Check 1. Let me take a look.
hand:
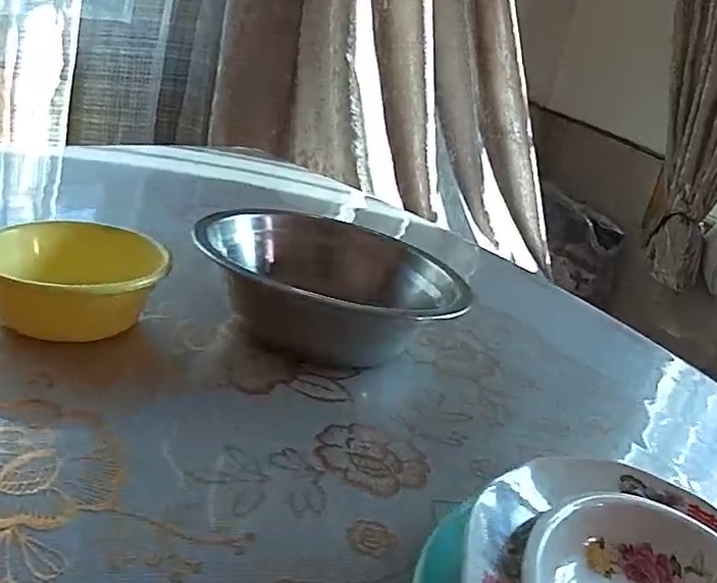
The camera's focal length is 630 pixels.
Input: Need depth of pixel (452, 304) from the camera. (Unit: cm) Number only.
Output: 38
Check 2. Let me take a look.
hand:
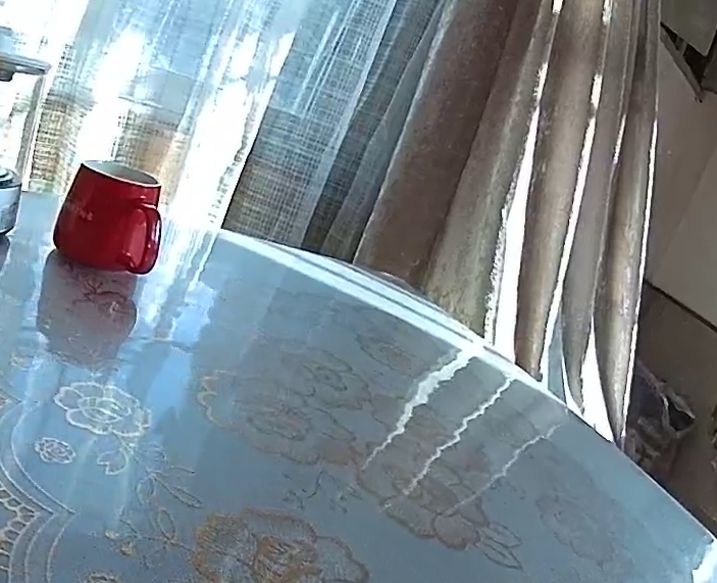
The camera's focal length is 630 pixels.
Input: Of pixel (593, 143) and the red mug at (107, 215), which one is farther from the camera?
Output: pixel (593, 143)
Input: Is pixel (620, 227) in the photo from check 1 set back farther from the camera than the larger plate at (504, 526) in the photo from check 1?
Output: Yes.
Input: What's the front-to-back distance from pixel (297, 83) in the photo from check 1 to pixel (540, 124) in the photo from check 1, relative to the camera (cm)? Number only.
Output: 139
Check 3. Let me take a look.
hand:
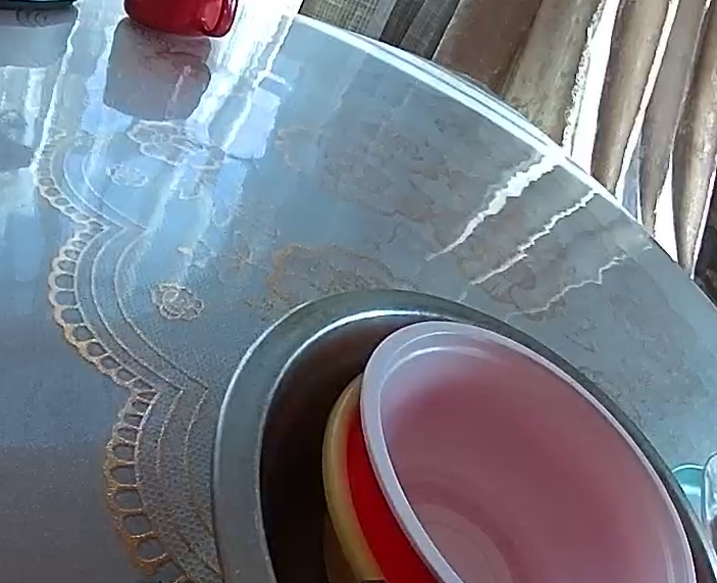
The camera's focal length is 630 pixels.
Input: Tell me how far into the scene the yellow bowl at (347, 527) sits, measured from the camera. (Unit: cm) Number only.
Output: 12
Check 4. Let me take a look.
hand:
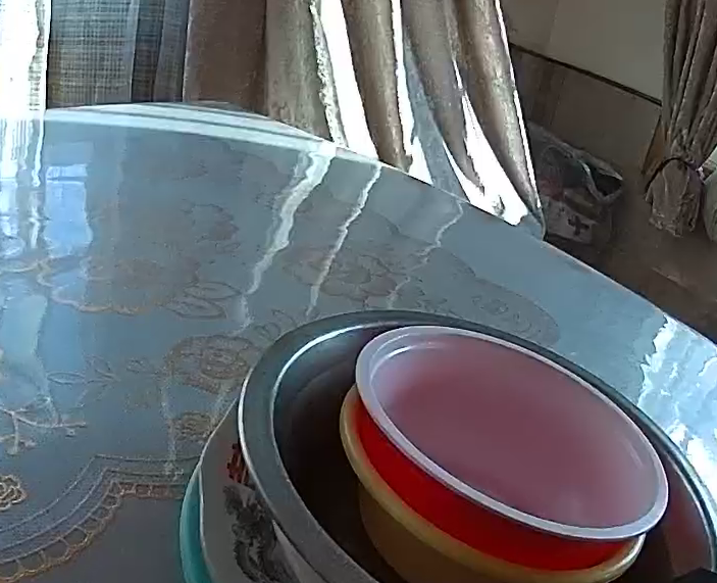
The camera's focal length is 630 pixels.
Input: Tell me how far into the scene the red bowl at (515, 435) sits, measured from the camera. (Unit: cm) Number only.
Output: 23
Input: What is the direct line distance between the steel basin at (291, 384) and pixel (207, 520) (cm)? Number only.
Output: 5
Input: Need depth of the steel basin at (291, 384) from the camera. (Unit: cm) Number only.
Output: 20
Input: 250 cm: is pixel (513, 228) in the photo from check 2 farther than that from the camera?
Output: No.
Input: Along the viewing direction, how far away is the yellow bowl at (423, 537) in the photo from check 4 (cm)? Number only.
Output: 16
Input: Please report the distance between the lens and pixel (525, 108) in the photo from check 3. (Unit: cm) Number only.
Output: 117
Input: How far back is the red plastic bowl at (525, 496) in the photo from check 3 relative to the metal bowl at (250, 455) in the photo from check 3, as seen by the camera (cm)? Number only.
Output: 7
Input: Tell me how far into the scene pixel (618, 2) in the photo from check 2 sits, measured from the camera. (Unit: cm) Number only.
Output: 120
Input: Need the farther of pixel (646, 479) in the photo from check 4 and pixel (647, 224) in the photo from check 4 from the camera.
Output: pixel (647, 224) in the photo from check 4
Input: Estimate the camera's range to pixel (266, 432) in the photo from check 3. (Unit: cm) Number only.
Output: 13
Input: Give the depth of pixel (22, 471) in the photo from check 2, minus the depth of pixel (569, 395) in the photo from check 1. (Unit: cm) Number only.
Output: -19
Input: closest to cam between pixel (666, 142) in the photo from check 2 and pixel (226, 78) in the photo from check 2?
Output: pixel (226, 78) in the photo from check 2
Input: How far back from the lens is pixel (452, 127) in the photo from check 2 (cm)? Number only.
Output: 120
